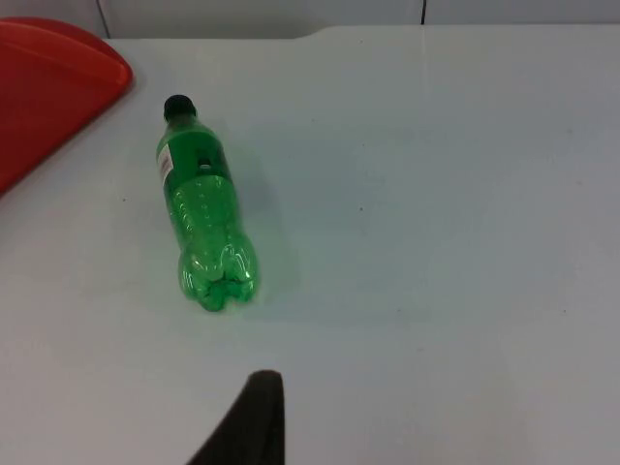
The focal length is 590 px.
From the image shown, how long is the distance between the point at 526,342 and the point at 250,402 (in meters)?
0.380

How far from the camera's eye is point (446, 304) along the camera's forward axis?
46.1 cm

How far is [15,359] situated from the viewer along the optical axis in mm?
445

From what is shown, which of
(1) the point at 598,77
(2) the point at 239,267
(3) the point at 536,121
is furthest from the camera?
(1) the point at 598,77

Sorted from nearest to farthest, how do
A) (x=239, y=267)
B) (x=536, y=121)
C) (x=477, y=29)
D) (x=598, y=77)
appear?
(x=239, y=267)
(x=536, y=121)
(x=598, y=77)
(x=477, y=29)

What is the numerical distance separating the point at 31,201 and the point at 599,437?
0.505 meters

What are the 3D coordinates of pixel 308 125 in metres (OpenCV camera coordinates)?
(0.000, -0.128, 0.610)

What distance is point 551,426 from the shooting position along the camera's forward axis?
39.6cm

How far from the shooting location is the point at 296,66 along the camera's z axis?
67.9 centimetres

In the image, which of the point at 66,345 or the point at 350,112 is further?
the point at 350,112

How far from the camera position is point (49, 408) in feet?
1.373

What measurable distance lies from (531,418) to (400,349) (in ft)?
0.322

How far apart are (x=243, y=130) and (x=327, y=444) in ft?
1.118

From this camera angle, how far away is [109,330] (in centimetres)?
45.8

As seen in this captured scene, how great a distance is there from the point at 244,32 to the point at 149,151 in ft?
0.801

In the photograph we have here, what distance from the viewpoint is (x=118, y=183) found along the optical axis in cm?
56.4

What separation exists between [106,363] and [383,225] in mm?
252

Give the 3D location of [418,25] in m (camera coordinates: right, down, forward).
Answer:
(0.133, -0.273, 0.724)

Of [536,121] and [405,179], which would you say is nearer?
[405,179]

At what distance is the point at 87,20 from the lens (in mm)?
743

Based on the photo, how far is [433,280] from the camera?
47.7 centimetres

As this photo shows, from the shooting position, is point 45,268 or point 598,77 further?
point 598,77

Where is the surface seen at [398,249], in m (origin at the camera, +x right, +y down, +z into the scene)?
(0.076, 0.000, 0.499)
